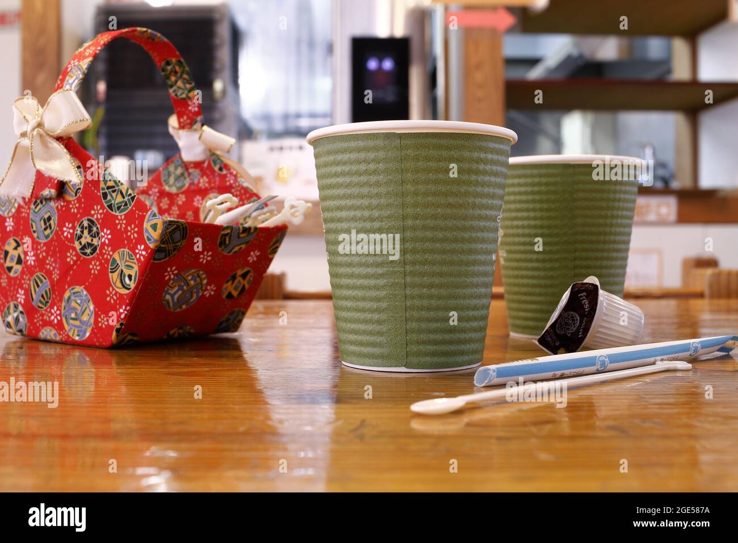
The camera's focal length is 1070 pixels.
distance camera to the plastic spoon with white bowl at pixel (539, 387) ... 373 millimeters
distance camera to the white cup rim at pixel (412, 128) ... 415 millimeters
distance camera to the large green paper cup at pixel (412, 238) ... 419 millimeters
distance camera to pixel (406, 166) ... 418 millimeters
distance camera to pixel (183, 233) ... 479 millimeters
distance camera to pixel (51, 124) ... 490 millimeters
